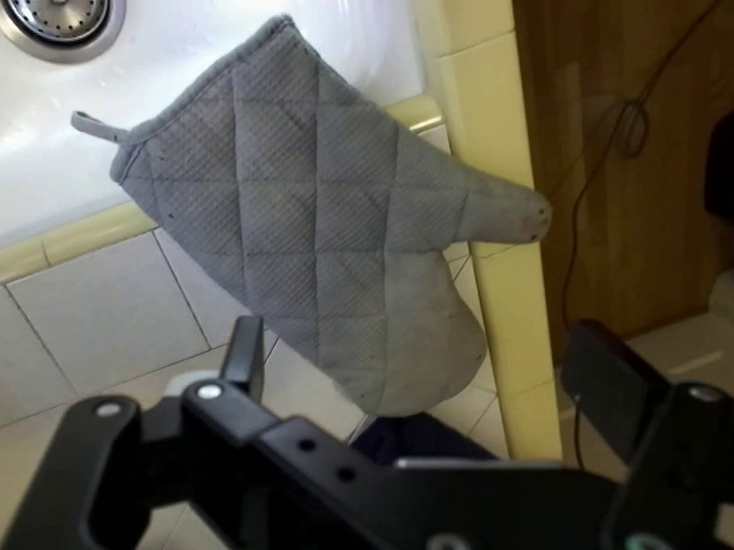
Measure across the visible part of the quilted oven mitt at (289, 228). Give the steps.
Actual size: about 15.6 cm
Opposite edges: (228, 293), (393, 118)
Size in pixels = sqrt((393 - 228)^2 + (293 - 118)^2) = 241 px
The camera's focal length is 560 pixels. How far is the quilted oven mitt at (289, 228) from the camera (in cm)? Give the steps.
Depth = focal length * actual size / size in pixels = 560 * 15.6 / 241 = 36.2 cm
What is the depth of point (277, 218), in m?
0.354
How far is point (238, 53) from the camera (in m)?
0.319
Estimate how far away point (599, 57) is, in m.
1.273
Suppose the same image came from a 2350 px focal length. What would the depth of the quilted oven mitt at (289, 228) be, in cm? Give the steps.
Depth = focal length * actual size / size in pixels = 2350 * 15.6 / 241 = 152.1 cm
